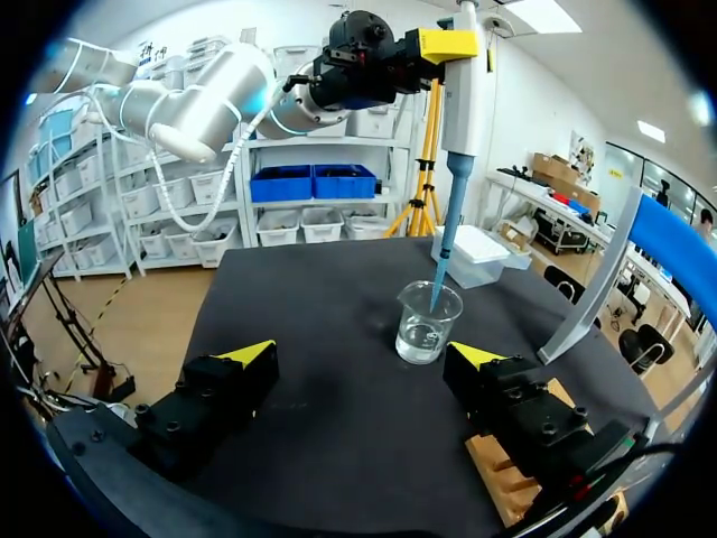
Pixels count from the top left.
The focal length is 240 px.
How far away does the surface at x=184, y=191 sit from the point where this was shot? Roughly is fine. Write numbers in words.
one hundred twenty-nine centimetres
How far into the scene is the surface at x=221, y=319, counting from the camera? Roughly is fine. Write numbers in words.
twenty-nine centimetres
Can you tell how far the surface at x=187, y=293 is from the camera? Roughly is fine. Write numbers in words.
one hundred thirty-six centimetres
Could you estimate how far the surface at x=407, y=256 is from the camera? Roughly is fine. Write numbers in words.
forty-eight centimetres
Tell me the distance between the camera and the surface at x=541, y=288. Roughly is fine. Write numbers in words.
forty centimetres
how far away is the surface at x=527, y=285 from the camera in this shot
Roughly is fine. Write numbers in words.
forty-one centimetres
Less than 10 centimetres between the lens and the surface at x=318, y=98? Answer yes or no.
no
